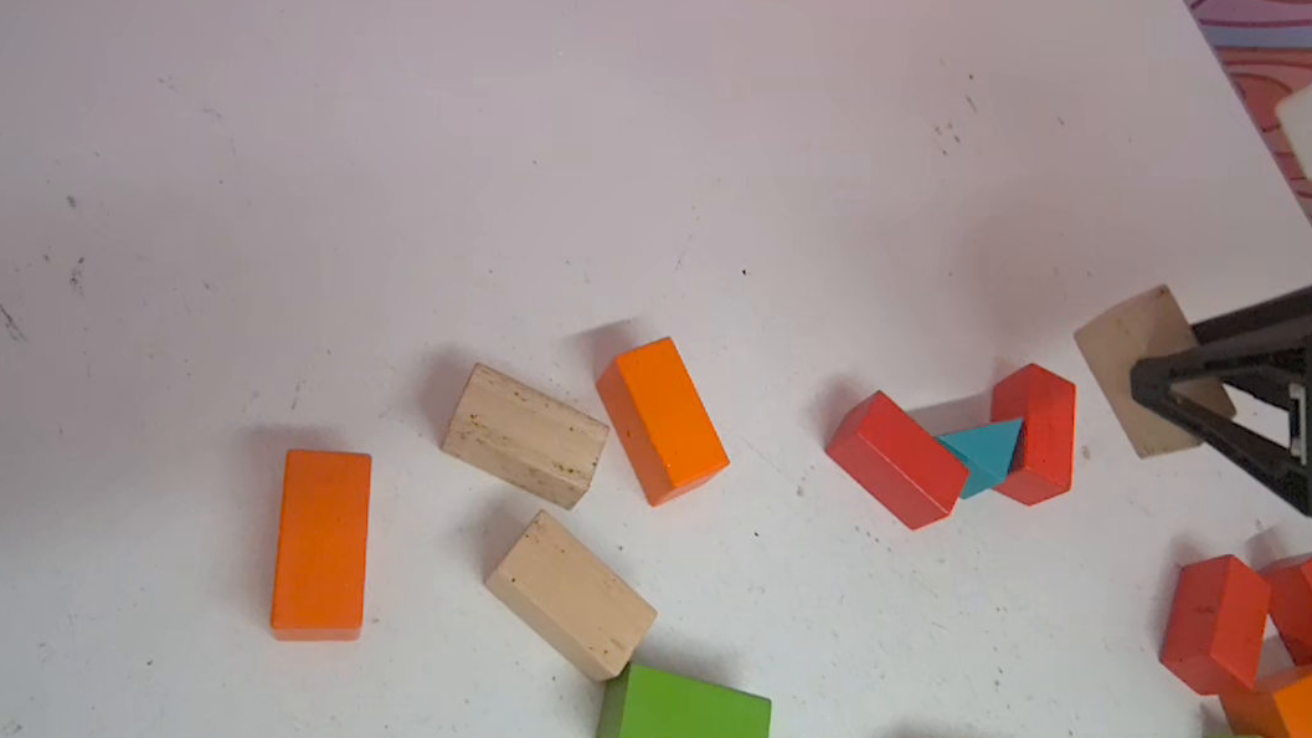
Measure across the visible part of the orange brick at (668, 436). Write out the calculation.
Actual size ~ 6.1 cm
Edge pixels: (628, 352), (693, 488)
Size in pixels = sqrt((693 - 628)**2 + (488 - 352)**2) = 151 px
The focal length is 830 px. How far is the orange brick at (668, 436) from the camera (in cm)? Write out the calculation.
Distance from the camera = focal length * actual size / size in pixels = 830 * 6.1 / 151 = 33.5 cm
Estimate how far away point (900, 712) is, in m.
0.37
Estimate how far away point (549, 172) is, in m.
0.41
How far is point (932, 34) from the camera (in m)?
0.54
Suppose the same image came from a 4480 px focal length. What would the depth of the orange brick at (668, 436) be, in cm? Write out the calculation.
Distance from the camera = focal length * actual size / size in pixels = 4480 * 6.1 / 151 = 181.0 cm
